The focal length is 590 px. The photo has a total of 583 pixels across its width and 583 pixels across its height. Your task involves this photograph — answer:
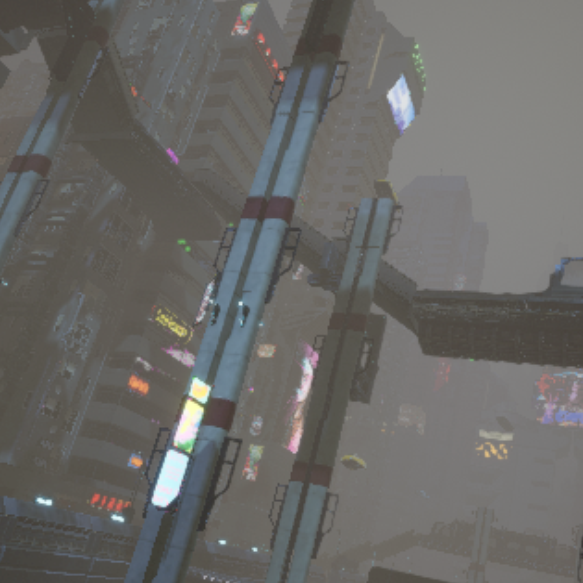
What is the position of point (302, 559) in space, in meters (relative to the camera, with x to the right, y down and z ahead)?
(0.57, 13.67, 28.48)

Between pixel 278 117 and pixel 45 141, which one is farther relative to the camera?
pixel 45 141

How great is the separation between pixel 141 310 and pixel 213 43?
28.9 meters

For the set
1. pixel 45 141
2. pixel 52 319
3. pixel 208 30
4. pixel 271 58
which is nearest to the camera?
pixel 45 141

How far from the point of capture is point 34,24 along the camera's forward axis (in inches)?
1683

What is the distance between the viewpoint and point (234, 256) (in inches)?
999

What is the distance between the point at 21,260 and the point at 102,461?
1679cm

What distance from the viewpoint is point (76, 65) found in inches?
1466

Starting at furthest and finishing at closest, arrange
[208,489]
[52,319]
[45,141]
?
[52,319] > [45,141] > [208,489]

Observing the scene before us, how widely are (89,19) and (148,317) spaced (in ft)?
71.9

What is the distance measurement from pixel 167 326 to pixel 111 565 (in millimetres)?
22733

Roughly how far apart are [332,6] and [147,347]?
1215 inches

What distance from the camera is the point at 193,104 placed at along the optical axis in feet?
202

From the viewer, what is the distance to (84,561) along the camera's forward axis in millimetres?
32515

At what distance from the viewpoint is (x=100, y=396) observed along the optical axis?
1969 inches

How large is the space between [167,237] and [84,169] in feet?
30.7

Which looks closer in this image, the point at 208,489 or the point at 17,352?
the point at 208,489

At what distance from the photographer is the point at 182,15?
194ft

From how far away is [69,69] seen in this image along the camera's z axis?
37.0 meters

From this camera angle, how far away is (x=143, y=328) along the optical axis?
51.8 metres

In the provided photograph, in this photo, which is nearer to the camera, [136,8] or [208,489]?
[208,489]

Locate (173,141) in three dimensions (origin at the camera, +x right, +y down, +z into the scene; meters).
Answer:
(-10.45, -13.17, 59.08)

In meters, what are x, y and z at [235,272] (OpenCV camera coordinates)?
(-2.12, -0.55, 24.89)
